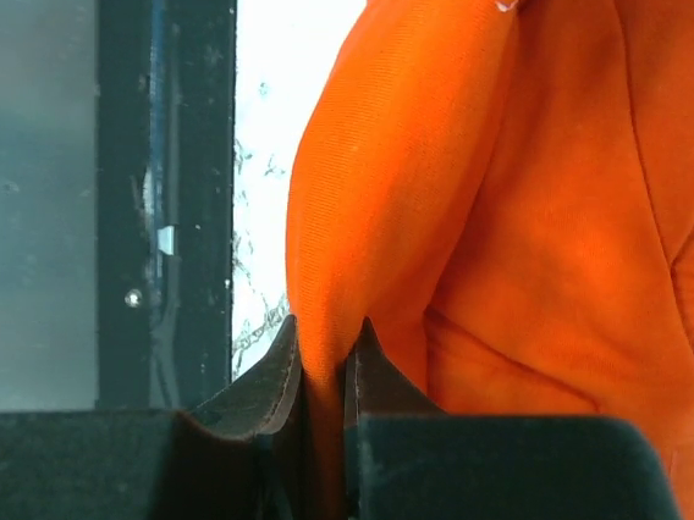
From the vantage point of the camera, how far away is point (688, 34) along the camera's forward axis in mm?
126

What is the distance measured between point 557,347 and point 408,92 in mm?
91

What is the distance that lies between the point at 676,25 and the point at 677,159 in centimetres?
3.6

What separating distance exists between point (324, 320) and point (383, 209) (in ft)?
0.086

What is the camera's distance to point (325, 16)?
20.6 centimetres

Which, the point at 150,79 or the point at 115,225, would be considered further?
the point at 115,225

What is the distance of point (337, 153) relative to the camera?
3.96 inches

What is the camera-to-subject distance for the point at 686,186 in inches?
4.96

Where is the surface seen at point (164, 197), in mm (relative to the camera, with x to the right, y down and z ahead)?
(-103, -36, 271)

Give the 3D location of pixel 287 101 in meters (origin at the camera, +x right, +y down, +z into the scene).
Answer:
(-0.027, -0.072, 0.218)

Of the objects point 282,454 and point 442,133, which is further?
point 442,133

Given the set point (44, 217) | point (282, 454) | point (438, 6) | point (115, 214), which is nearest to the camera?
point (282, 454)

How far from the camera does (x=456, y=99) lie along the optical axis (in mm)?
101

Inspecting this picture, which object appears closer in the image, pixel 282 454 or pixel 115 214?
pixel 282 454

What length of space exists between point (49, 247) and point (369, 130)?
33.6 centimetres

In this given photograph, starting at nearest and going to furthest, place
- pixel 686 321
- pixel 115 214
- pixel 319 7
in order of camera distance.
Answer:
pixel 686 321 → pixel 319 7 → pixel 115 214

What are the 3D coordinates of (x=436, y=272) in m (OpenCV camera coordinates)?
(0.028, 0.004, 0.152)

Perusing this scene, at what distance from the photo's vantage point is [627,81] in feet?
0.442

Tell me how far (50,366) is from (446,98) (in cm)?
36.6

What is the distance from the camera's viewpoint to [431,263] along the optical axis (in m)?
0.143

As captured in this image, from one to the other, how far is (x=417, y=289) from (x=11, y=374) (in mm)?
398

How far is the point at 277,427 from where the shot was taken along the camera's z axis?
67 millimetres

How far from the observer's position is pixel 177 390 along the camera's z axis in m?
0.267
